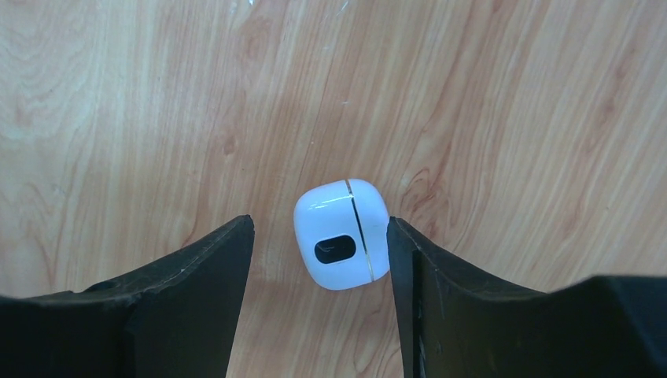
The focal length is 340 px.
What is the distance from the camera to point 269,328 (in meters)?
0.191

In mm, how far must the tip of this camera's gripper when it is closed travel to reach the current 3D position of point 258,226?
39

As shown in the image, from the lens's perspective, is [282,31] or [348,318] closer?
[282,31]

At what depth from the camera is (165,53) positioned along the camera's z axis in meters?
0.147

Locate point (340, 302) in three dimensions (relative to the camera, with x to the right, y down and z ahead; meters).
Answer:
(0.006, 0.065, 0.190)

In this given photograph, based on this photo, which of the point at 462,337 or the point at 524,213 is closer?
the point at 462,337

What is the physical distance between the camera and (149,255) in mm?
172

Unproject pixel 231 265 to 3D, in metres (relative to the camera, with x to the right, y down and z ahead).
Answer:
(-0.034, 0.027, 0.118)

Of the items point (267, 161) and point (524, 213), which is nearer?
point (267, 161)

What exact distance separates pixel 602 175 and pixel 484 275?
0.495 ft

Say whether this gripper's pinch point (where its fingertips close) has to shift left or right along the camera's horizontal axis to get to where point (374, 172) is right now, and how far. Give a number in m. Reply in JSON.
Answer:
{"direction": "right", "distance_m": 0.028}

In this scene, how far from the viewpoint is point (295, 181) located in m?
0.169

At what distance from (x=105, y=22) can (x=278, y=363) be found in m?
0.194

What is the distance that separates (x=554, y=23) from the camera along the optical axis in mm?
159

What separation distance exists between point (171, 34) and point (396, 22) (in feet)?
0.326

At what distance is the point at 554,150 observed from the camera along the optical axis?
0.177m

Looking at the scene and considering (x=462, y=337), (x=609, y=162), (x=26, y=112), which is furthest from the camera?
(x=609, y=162)

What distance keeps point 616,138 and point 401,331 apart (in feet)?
0.524

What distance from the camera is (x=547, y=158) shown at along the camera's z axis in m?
0.178

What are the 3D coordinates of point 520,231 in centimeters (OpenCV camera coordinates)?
(10.7, 2.5, 18.8)

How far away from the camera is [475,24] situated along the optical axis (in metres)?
0.156

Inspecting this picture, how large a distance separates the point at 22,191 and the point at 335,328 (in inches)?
6.79

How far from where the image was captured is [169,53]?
14.7 cm

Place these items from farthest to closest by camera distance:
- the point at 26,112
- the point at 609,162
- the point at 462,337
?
1. the point at 609,162
2. the point at 26,112
3. the point at 462,337

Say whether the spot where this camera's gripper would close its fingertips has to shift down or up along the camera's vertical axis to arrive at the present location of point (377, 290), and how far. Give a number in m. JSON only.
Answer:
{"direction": "down", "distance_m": 0.040}

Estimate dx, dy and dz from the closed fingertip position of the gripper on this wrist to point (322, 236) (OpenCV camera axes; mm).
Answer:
(3, 4, 2)

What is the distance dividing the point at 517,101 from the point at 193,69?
0.512 ft
